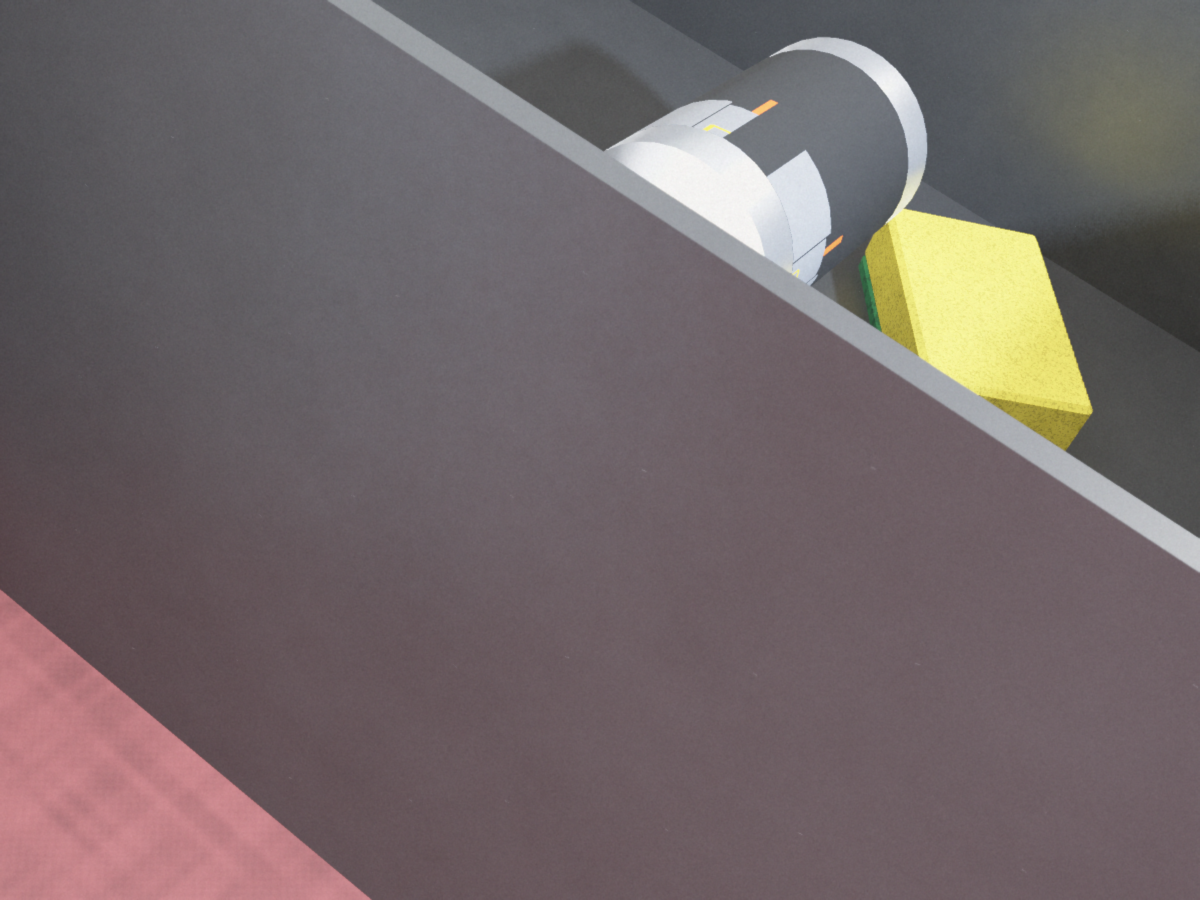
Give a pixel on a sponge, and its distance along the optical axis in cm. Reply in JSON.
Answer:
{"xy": [978, 316], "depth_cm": 54.4}

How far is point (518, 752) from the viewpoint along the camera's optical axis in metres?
0.310

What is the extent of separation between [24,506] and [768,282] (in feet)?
0.756

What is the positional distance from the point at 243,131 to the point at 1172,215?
434 mm

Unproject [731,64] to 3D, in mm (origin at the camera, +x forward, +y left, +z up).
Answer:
(673, -56, 165)

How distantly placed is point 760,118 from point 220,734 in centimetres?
22.1

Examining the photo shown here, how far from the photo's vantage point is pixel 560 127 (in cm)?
23.0

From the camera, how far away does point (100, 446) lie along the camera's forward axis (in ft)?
1.124

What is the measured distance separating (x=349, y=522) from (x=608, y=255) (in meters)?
0.098

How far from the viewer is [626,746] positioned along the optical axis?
0.289 meters

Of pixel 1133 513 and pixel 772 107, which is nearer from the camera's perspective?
pixel 1133 513

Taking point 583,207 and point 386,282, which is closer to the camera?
point 583,207

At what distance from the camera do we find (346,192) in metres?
0.256

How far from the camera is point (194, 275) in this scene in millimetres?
291

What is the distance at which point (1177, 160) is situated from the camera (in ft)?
1.916

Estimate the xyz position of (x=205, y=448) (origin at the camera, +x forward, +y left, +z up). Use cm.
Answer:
(31.9, 8.0, 0.0)

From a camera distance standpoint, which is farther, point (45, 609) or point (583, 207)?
point (45, 609)

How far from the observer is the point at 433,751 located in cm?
32.8
